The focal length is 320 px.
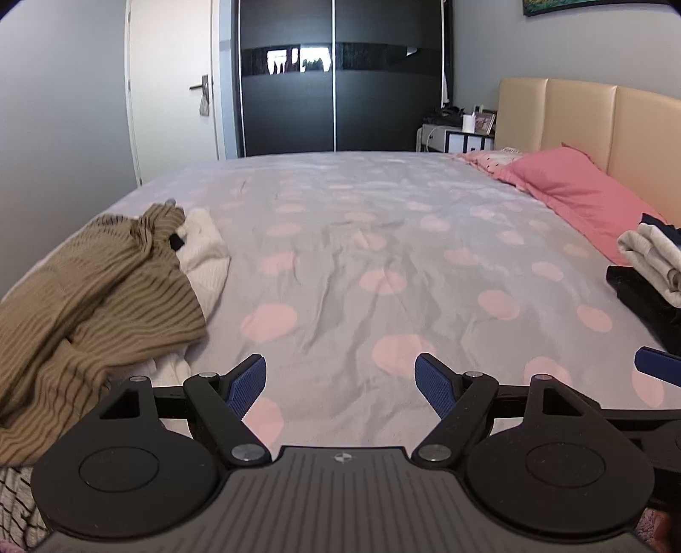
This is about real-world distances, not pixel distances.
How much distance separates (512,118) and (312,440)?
1.894 m

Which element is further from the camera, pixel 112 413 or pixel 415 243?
pixel 415 243

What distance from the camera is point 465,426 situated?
0.069 metres

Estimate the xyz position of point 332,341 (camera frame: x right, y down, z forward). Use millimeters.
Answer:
(-13, 67, 364)

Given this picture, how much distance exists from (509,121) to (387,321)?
1.734m

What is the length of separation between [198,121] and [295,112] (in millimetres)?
789

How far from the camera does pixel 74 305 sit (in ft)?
0.856

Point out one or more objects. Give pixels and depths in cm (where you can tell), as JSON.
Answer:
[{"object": "crumpled tan ribbed sweater", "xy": [94, 289], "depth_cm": 29.1}, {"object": "white garment", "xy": [204, 251], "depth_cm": 47.2}, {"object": "checked fabric", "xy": [17, 506]}]

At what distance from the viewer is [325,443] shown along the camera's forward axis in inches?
9.95

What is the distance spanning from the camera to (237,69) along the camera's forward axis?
200.1 centimetres

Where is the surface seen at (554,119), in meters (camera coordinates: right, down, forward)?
(1.012, -0.787, 1.128)

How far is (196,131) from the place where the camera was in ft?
7.092

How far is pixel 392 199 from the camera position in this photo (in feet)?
2.766

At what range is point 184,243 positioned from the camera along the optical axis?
19.31 inches

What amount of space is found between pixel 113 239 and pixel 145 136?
2.478 metres

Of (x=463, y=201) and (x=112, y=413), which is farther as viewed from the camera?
(x=463, y=201)

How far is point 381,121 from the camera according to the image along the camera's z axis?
92.38 inches

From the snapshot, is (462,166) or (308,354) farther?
(462,166)
